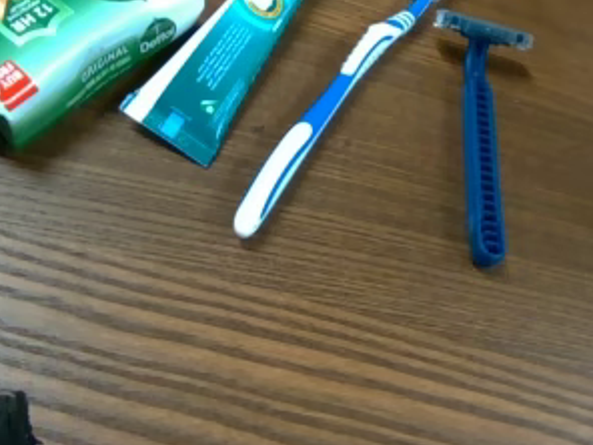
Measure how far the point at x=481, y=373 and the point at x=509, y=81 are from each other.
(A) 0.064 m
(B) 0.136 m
B
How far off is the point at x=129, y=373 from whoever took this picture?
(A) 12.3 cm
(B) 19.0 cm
B
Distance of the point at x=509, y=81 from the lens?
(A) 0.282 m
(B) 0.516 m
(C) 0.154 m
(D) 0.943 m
A
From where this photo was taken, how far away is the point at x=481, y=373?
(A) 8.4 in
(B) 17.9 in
A
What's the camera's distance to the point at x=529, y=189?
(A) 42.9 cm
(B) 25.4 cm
B
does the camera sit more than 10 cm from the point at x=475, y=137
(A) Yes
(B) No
A
